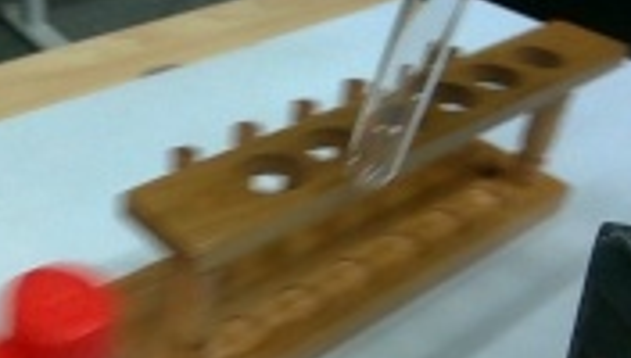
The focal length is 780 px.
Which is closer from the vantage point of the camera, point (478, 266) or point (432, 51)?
point (432, 51)

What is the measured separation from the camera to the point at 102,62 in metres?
0.516

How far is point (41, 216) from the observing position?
34.1cm

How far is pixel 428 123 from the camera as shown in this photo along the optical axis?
28.8 cm

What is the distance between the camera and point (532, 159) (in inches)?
15.51

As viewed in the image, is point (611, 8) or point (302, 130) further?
point (611, 8)

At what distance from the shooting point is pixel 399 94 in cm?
22.4

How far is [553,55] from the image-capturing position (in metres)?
0.355

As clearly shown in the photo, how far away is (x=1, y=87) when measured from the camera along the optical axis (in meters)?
0.471

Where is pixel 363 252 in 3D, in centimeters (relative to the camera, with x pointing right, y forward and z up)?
(1.8, 33.5, -3.1)

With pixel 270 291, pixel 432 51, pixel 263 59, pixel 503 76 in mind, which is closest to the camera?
pixel 432 51

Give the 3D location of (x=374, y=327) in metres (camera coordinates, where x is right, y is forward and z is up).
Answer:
(0.022, 0.322, -0.060)

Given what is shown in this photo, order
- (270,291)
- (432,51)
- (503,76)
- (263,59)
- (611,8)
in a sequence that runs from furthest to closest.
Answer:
(611,8), (263,59), (503,76), (270,291), (432,51)

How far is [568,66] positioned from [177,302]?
194 mm

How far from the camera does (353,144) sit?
0.234 meters

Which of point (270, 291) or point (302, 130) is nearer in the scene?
point (302, 130)

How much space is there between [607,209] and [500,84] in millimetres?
118

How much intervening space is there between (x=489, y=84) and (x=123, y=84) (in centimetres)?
21.5

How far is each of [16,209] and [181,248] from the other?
0.164 metres

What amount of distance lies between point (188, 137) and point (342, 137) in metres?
0.160

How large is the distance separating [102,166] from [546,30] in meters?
0.212

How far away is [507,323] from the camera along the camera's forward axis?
0.338 meters

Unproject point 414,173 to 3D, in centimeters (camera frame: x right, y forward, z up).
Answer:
(4.4, 39.2, 0.2)
